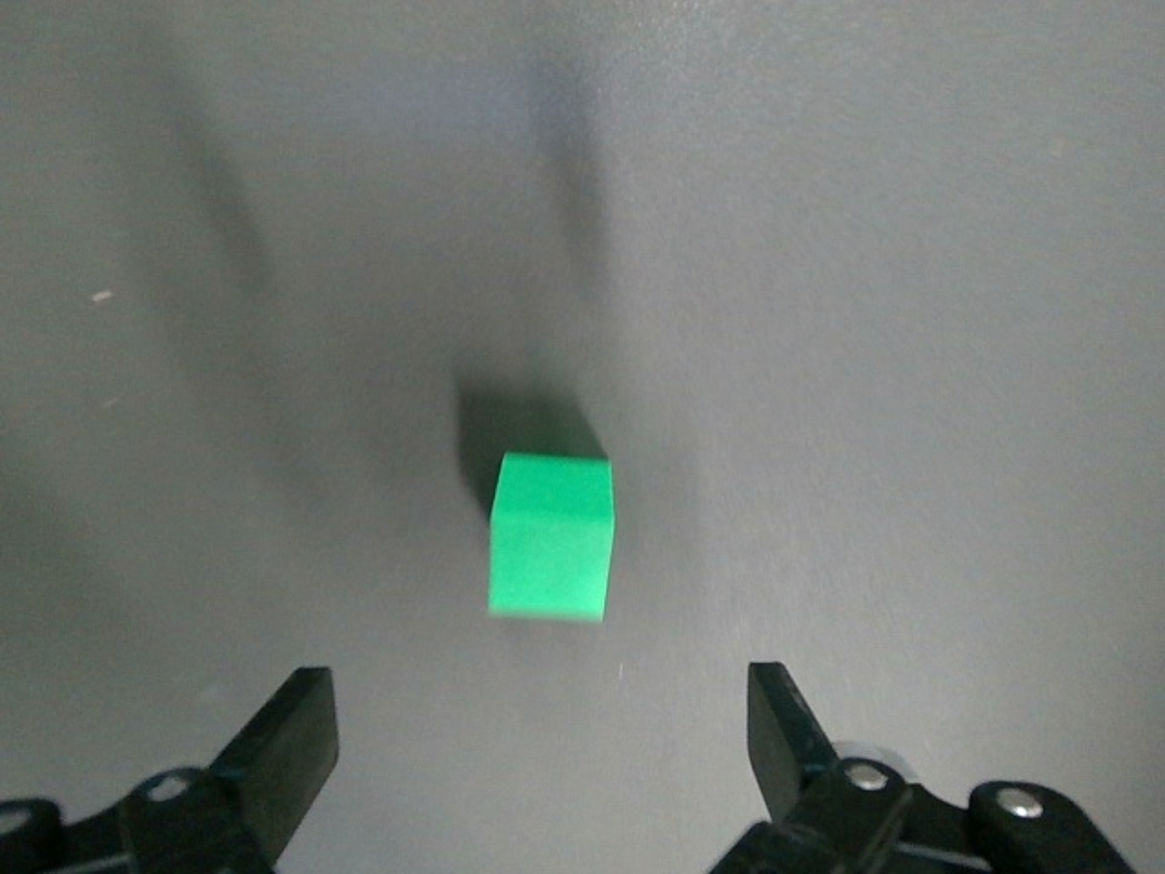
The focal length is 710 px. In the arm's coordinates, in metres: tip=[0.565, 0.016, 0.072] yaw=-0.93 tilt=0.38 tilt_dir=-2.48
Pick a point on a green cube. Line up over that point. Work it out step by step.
Green cube: pixel (552, 519)
Spot straight below the gripper: (550, 586)
Gap right in the image ≈ 0.002 m
Gap up in the image ≈ 0.022 m
Image right, in the arm's axes = (cos(yaw), sin(yaw)) = (cos(-0.93), sin(-0.93)) = (0.598, -0.802)
Image up, in the arm's axes = (-sin(yaw), cos(yaw)) = (0.802, 0.598)
Move = gap right × image right + gap up × image up = 0.002 × (0.598, -0.802) + 0.022 × (0.802, 0.598) = (0.019, 0.012) m
Goal = tip + move = (0.565, 0.016) + (0.019, 0.012) = (0.584, 0.028) m
Distance to move = √(0.019² + 0.012²) = 0.022 m
Already lined up (within 0.02 m)? 0.022 ≥ 0.02, so no
